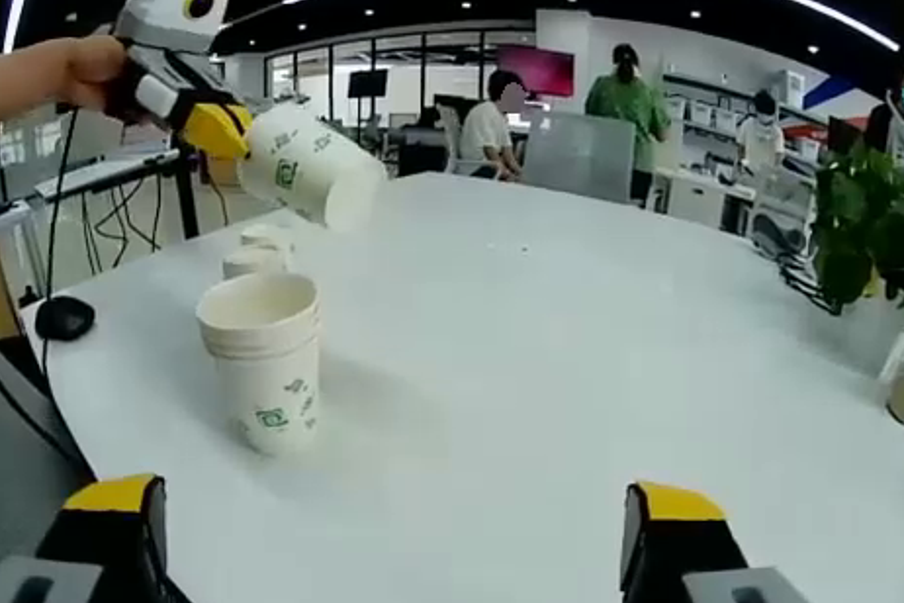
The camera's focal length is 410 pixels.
(1) Which direction, left or right, in the image should the black mouse be carried to place it onto the paper cup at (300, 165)?
Solution: right
(2) Which direction, right or left, would the black mouse need to go to end up on the other side of the paper cup as seen by the camera?
Solution: right
(3) Were the two exactly the same model, which would appear tinier in this gripper's view, the paper cup or the black mouse?
Solution: the black mouse
